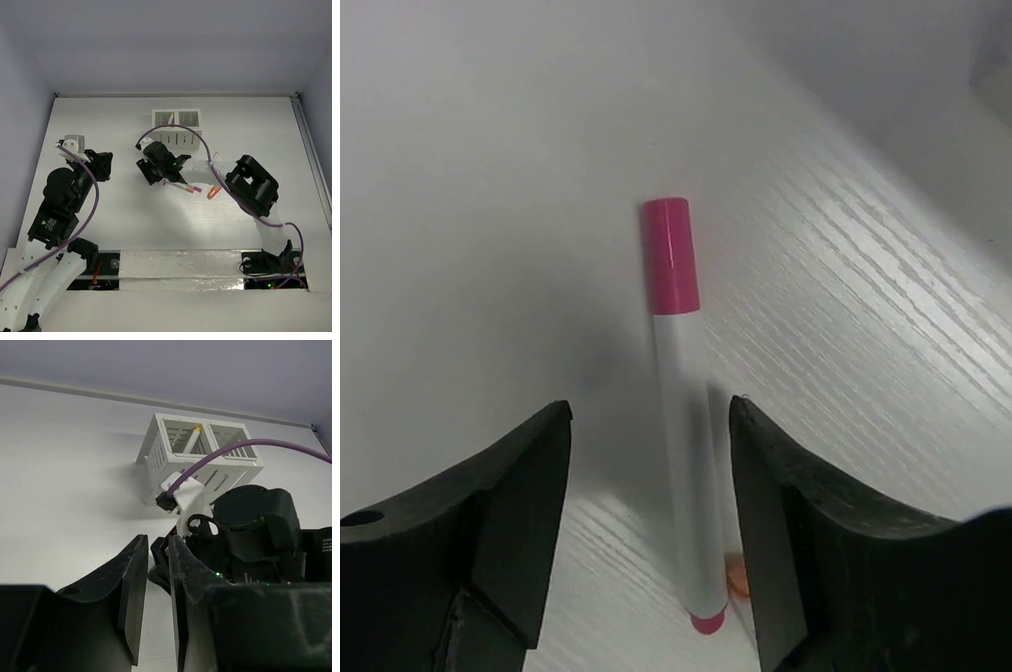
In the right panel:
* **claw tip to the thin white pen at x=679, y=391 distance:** 0.5 inches
